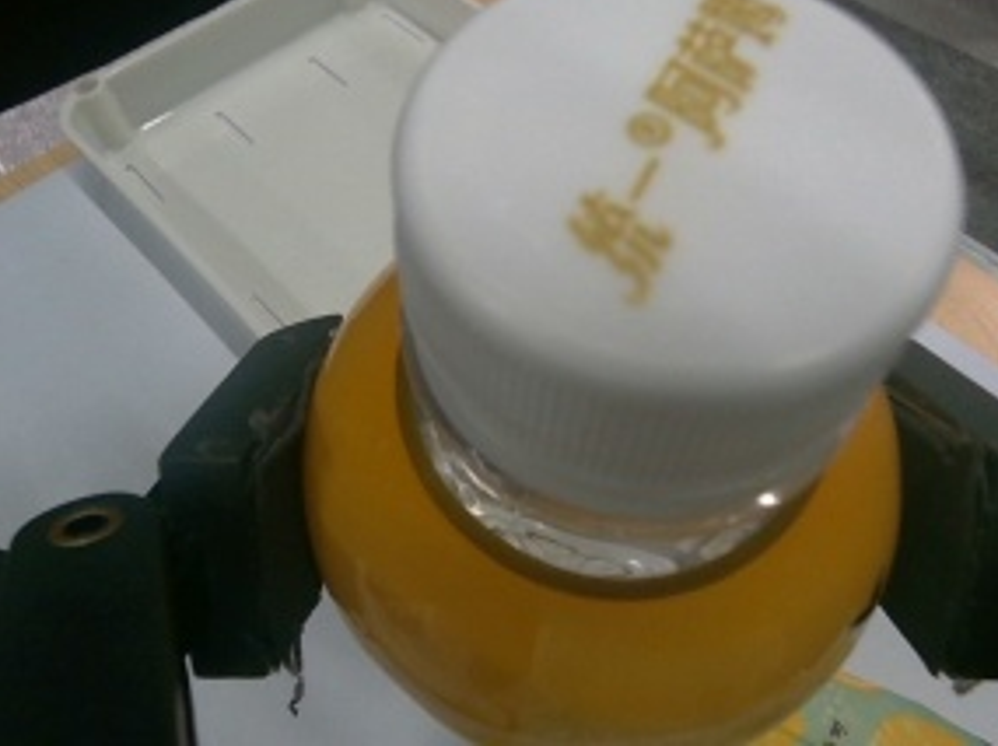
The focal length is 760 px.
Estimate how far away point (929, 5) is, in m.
1.464
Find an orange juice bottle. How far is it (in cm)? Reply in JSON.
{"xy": [604, 404], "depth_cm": 4.5}
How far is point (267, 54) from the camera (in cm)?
44.0
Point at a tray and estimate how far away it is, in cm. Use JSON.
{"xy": [232, 124], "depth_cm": 41.4}
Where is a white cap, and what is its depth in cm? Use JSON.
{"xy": [681, 180], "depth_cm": 4.8}
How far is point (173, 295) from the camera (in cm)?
35.7
